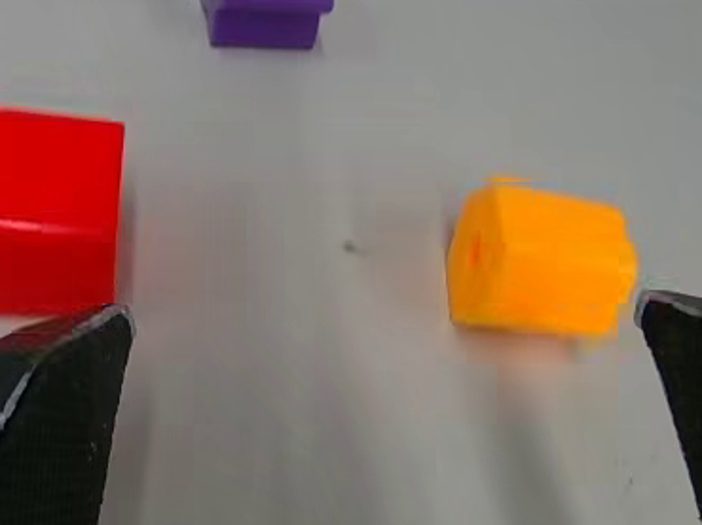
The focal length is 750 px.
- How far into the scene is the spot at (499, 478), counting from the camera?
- About 15.3 centimeters.
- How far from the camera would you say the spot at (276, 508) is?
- About 13.6 centimeters.
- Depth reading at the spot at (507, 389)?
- About 16.7 centimeters.
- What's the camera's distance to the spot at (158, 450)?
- About 13.6 centimeters.
